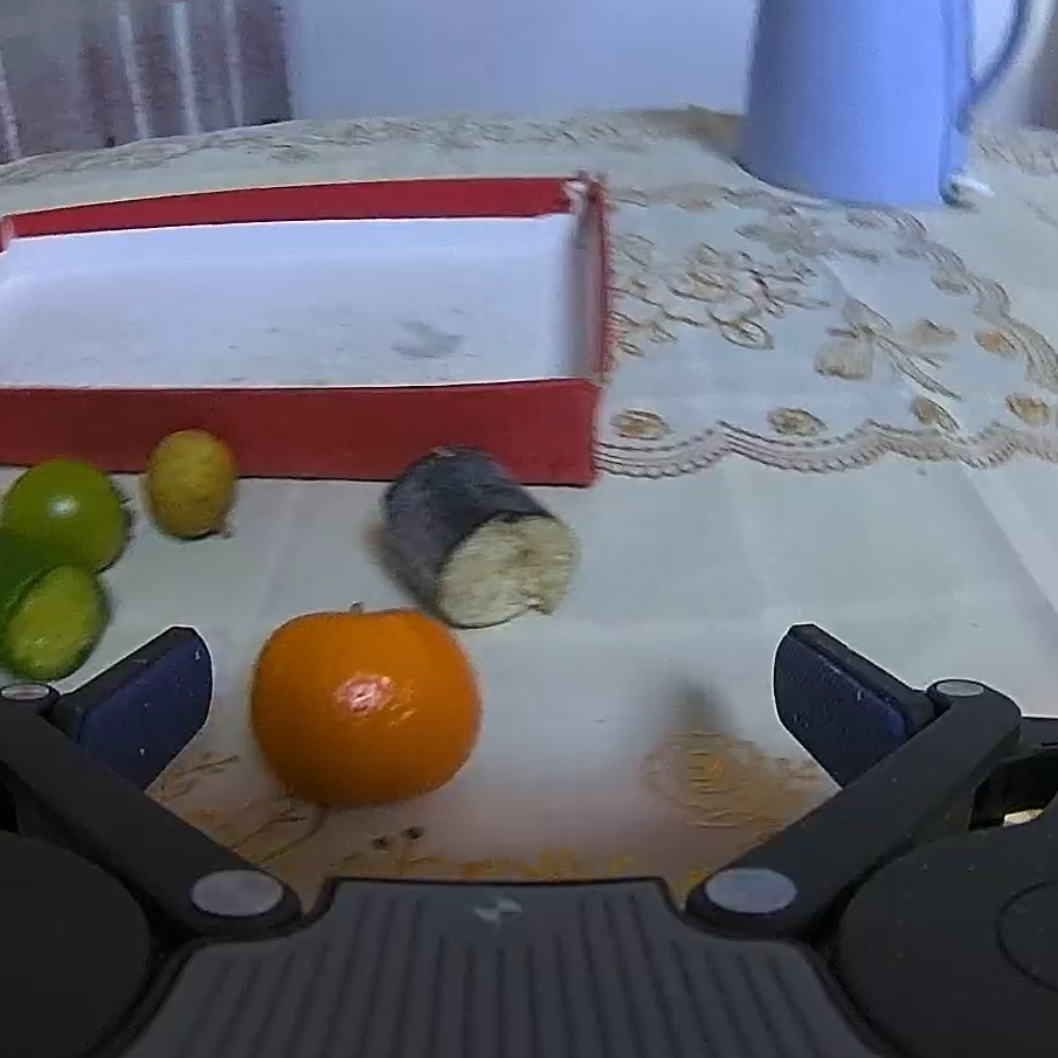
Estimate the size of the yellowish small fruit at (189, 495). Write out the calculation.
Physical span ~ 3.0 cm
Edge pixels: (189, 430), (189, 537)
Span in pixels = 537 - 430 = 107 px
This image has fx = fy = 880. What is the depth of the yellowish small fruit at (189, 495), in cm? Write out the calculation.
Depth = focal length * physical span / span in pixels = 880 * 3.0 / 107 = 24.7 cm
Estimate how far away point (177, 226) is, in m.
0.41
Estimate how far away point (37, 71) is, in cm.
97.8
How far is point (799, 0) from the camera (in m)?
0.47
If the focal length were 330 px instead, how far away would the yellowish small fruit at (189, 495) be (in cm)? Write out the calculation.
Depth = focal length * physical span / span in pixels = 330 * 3.0 / 107 = 9.3 cm
